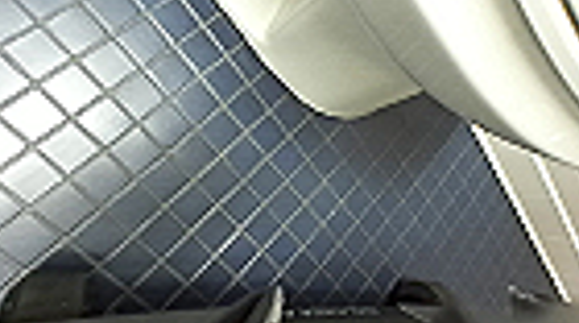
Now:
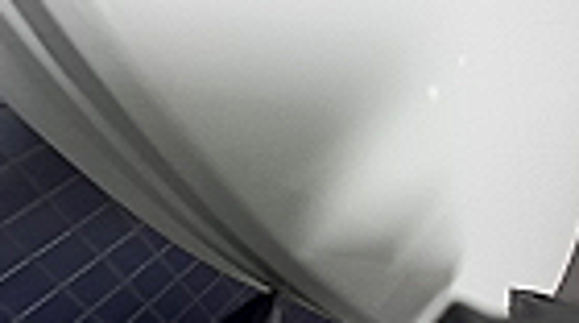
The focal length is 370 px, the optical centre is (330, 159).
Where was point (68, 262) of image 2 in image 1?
[285, 208]
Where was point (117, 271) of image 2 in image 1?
[316, 215]
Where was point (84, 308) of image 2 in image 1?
[299, 244]
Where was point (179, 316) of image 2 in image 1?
[361, 254]
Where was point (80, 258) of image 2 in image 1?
[292, 205]
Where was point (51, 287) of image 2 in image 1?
[277, 227]
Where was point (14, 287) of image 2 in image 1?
[256, 227]
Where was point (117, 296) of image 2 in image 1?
[318, 235]
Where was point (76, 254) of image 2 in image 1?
[289, 202]
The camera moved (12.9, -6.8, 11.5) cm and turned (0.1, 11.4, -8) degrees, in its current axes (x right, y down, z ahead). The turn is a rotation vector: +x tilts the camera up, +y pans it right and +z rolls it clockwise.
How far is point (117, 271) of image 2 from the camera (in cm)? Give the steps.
Same point in image 1: (316, 215)
Lens distortion: small
Without the rotation = (316, 215) rotated by (-0.1, -11.4, 8) degrees = (233, 210)
Shift in x = 233 - 117 = 116 px
Pixels from centre = 233 - 330 = -97 px
Depth = (focal length * move right - pixels from centre * move ahead) / shift = (370 * 12.9 - (-97) * 11.5) / 116 = (4773 - (-1115.5)) / 116 = 5888.5 / 116 = 50.8 cm
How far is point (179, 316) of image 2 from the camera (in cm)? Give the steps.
Same point in image 1: (361, 254)
Lens distortion: small
Without the rotation = (361, 254) rotated by (-0.1, -11.4, 8) degrees = (274, 254)
Shift in x = 274 - 179 = 95 px
Pixels from centre = 274 - 330 = -56 px
Depth = (focal length * move right - pixels from centre * move ahead) / shift = (370 * 12.9 - (-56) * 11.5) / 95 = (4773 - (-644)) / 95 = 5417 / 95 = 57.0 cm
